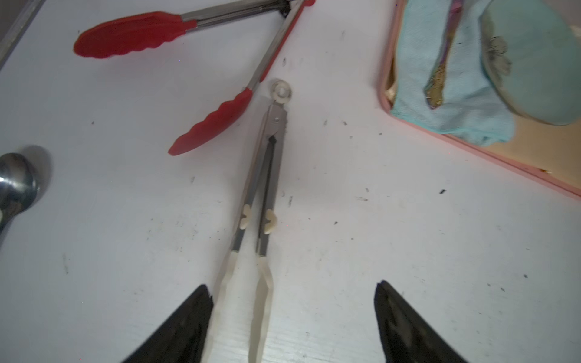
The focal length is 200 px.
To slide the blue cloth seen at (475,116) toward the centre of the photo, which side of it should you push on, left or right? Right
Which way should I slide the picture under the crop box to centre the pink tray seen at (517,167), left or right? Left
Suppose the left side of the image were blacked out. Would the part of the blue cloth seen at (475,116) be hidden? No
